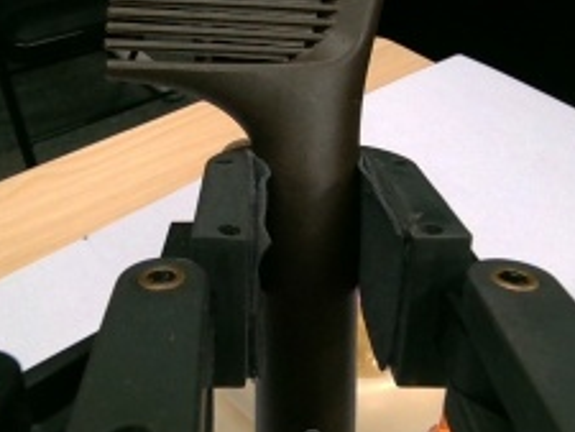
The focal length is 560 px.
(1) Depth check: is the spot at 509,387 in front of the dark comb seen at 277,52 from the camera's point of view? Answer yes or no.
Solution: Yes
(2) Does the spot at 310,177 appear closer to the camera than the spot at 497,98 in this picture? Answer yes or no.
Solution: Yes
